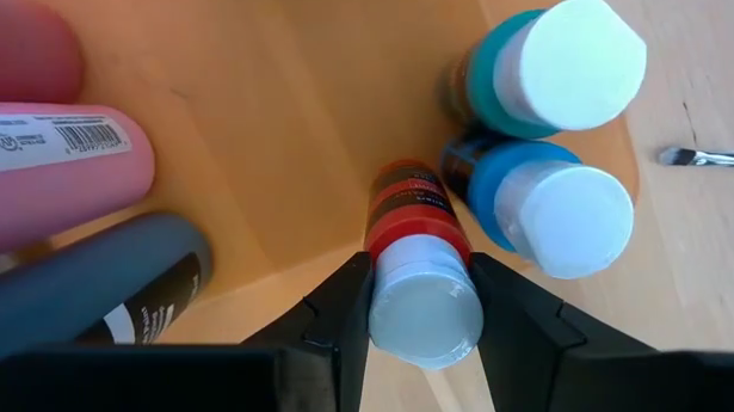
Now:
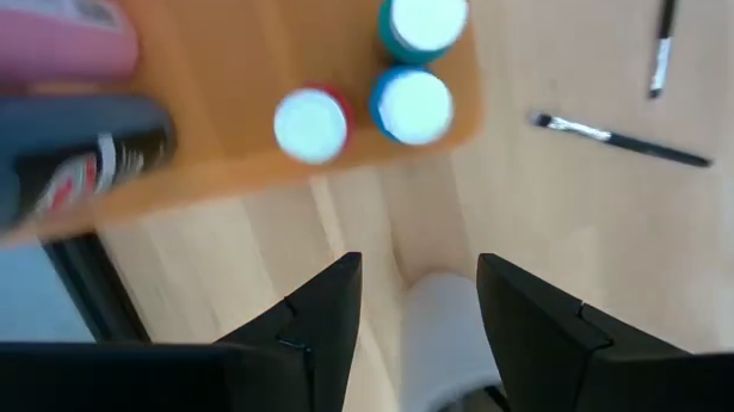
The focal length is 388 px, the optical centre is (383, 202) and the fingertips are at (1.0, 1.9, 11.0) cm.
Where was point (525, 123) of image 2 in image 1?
[654, 164]
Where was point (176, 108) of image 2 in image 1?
[208, 221]
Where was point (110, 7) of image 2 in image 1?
[109, 120]
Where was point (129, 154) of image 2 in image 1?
[153, 317]
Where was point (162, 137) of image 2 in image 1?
[195, 267]
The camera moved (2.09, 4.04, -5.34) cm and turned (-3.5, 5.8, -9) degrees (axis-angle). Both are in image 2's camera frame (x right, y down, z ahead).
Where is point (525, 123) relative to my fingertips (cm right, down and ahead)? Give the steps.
Same point in image 1: (654, 164)
Lens distortion: small
Corrected for the turn = (654, 164) rotated by (3.5, -5.8, 9) degrees = (605, 181)
Shift in x = 605 - 525 = 80 px
Pixels from centre = 605 - 383 = 222 px
Depth = (focal length * move right - pixels from centre * move ahead) / shift = (388 * 2.09 - 222 * (-5.34)) / 80 = (810.92 - (-1185.48)) / 80 = 1996.4 / 80 = 25.0 cm
Right of the camera = (x - centre x) * depth / focal length = (525 - 383) * 25.0 / 388 = 9.1 cm
Down from the camera = (y - centre y) * depth / focal length = (123 - 202) * 25.0 / 388 = -5.1 cm
Offset = (right, down, depth) - fingertips = (9.1, -5.1, 25.0) - (1.0, 1.9, 11.0) = (8.1, -7.0, 14.0) cm
Would closing now pinch that exact spot? no
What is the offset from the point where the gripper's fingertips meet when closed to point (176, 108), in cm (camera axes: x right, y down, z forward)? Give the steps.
Same point in image 1: (208, 221)
Lens distortion: small
Corrected for the turn = (208, 221) rotated by (3.5, -5.8, 9) degrees = (159, 165)
Shift in y = 165 - 108 = 57 px
Pixels from centre = 165 - 202 = -37 px
Depth = (focal length * move down - pixels from centre * move ahead) / shift = (388 * 4.04 - (-37) * (-5.34)) / 57 = (1567.52 - 197.58) / 57 = 1369.94 / 57 = 24.0 cm
Right of the camera = (x - centre x) * depth / focal length = (176 - 383) * 24.0 / 388 = -12.8 cm
Down from the camera = (y - centre y) * depth / focal length = (108 - 202) * 24.0 / 388 = -5.8 cm
Offset = (right, down, depth) - fingertips = (-12.8, -5.8, 24.0) - (1.0, 1.9, 11.0) = (-13.8, -7.7, 13.0) cm
Would closing now pinch that exact spot? no
